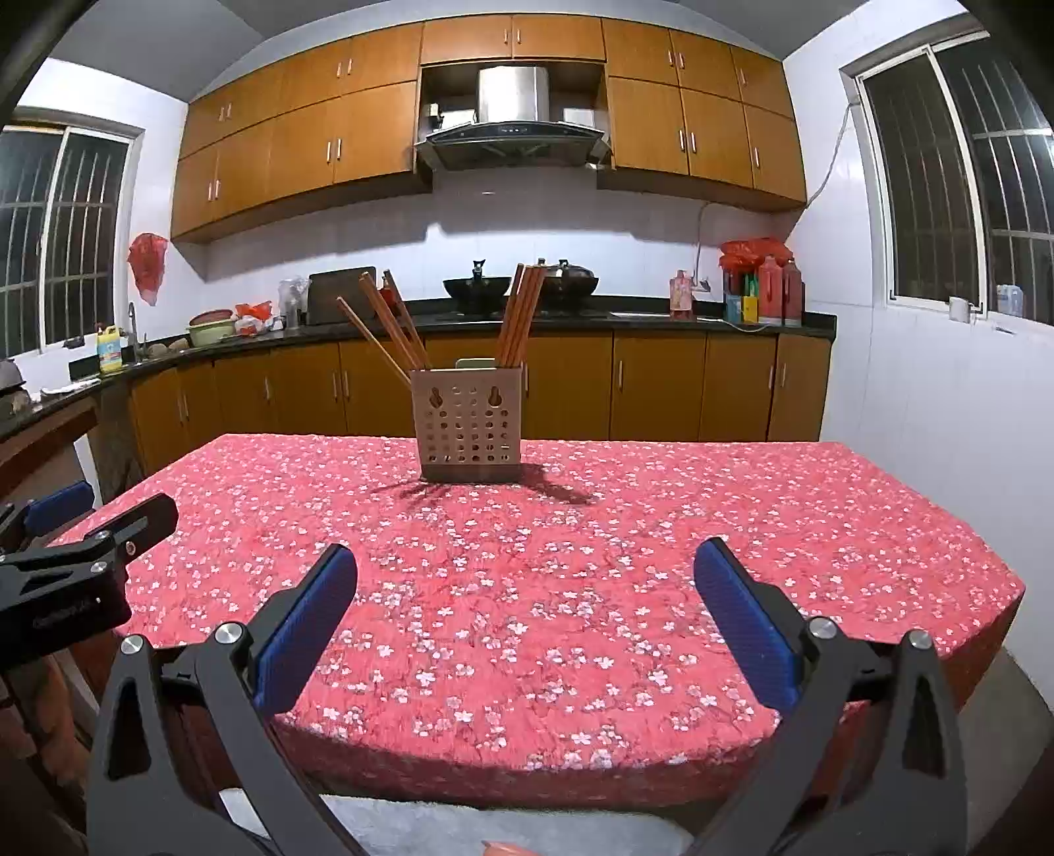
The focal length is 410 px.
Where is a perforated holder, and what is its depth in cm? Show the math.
Position in the image: (466, 411)
Edge pixels: (415, 425), (520, 425)
Apparent size = 520 - 415 = 105 px
Real size ≈ 12.7 cm
Distance = focal length · real size / apparent size = 410 · 12.7 / 105 = 49.6 cm
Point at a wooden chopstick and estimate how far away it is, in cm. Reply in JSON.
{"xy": [422, 355], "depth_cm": 44.8}
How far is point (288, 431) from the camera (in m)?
1.657
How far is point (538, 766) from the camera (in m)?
0.160
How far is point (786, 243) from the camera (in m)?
1.819
